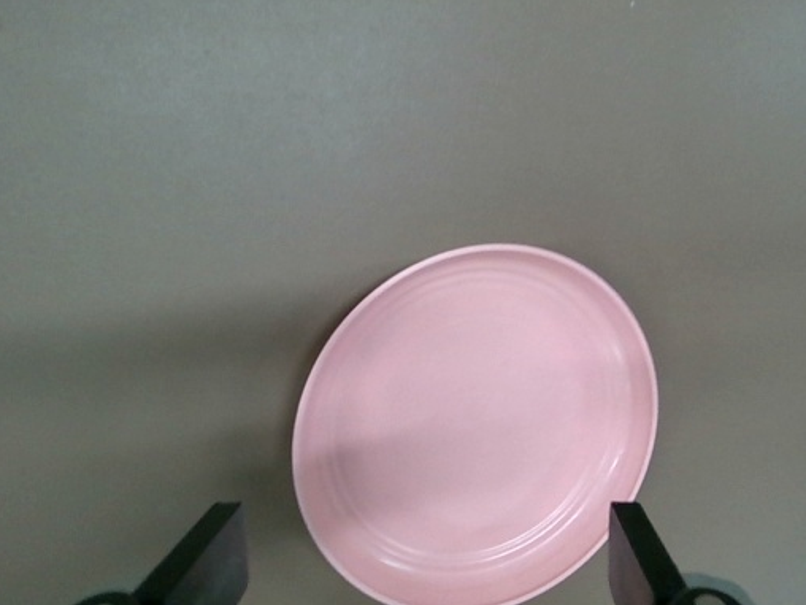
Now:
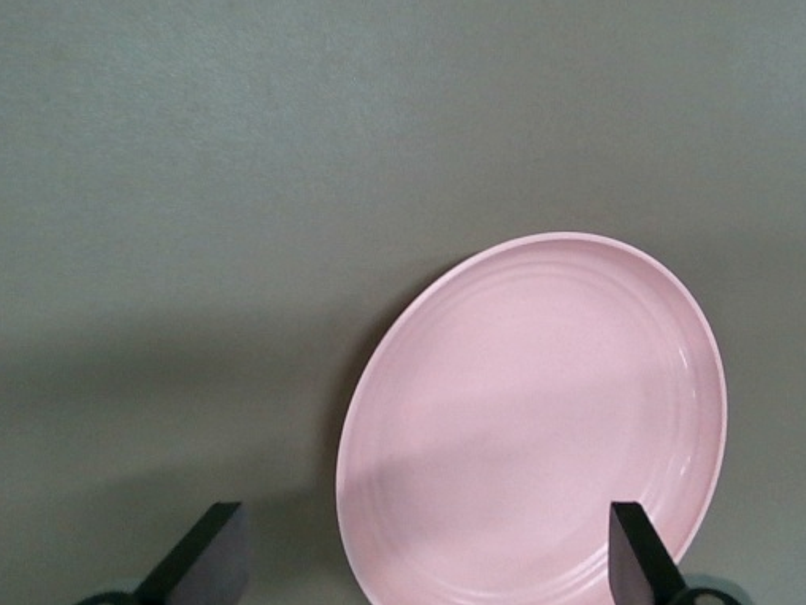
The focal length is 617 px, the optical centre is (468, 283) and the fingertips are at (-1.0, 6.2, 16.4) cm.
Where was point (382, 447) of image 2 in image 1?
[338, 427]
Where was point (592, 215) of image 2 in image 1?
[536, 226]
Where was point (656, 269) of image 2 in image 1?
[587, 277]
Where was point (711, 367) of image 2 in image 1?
[643, 365]
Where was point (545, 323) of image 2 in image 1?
[488, 322]
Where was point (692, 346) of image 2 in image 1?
[626, 345]
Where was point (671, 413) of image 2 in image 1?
[609, 404]
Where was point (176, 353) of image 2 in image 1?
[163, 343]
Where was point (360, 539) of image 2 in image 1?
[319, 506]
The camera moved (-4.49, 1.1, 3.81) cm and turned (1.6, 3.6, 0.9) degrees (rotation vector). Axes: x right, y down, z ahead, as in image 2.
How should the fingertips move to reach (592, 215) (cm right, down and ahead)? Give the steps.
Same point in image 1: (536, 226)
Lens distortion: small
Corrected for the turn = (536, 226) rotated by (-1.6, -3.6, -0.9) degrees = (496, 243)
Parallax in x = 496 − 592 = -96 px
Pixels from centre = 496 − 468 = 28 px
Depth = (focal length × move right − pixels from centre × move ahead) ÷ parallax = (617 × (-4.49) − 28 × 3.81) ÷ (-96) = (-2770.33 − 106.68) ÷ (-96) = -2877.01 ÷ (-96) = 30.0 cm
Right of the camera = (x − centre x) × depth ÷ focal length = (592 − 468) × 30.0 ÷ 617 = 6.0 cm
Down from the camera = (y − centre y) × depth ÷ focal length = (215 − 283) × 30.0 ÷ 617 = -3.3 cm
From the fingertips = (right, down, depth) − fingertips = (6.0, -3.3, 30.0) − (-1.0, 6.2, 16.4) = (7.0, -9.5, 13.6) cm
Would the fingertips close on that exact spot? no
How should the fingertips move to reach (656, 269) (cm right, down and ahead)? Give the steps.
Same point in image 1: (587, 277)
Lens distortion: small
Corrected for the turn = (587, 277) rotated by (-1.6, -3.6, -0.9) degrees = (547, 293)
Parallax in x = 547 − 656 = -109 px
Pixels from centre = 547 − 468 = 79 px
Depth = (focal length × move right − pixels from centre × move ahead) ÷ parallax = (617 × (-4.49) − 79 × 3.81) ÷ (-109) = (-2770.33 − 300.99) ÷ (-109) = -3071.32 ÷ (-109) = 28.2 cm
Right of the camera = (x − centre x) × depth ÷ focal length = (656 − 468) × 28.2 ÷ 617 = 8.6 cm
Down from the camera = (y − centre y) × depth ÷ focal length = (269 − 283) × 28.2 ÷ 617 = -0.6 cm
From the fingertips = (right, down, depth) − fingertips = (8.6, -0.6, 28.2) − (-1.0, 6.2, 16.4) = (9.6, -6.8, 11.8) cm
Would the fingertips close on that exact spot? no
